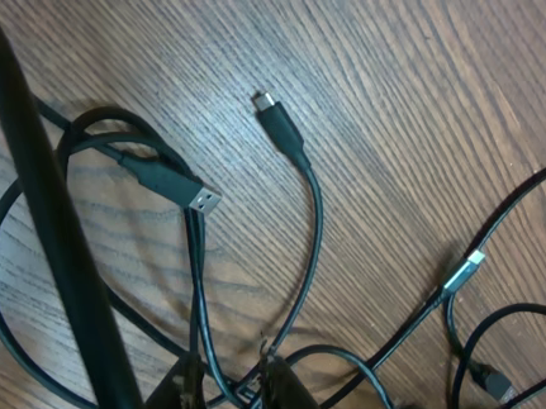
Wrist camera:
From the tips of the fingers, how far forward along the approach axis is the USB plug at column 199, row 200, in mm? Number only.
110
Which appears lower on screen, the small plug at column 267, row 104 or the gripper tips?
The gripper tips.
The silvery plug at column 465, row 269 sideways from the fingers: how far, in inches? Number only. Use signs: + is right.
5.5
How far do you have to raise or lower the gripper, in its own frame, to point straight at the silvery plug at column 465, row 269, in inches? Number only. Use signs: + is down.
2.3
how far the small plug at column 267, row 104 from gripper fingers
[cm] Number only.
13.2
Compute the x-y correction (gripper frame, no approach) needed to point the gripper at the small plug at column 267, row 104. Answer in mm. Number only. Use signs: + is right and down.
14, -40
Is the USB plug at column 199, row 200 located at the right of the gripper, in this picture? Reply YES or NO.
NO.
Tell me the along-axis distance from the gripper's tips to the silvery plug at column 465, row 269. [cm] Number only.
14.3
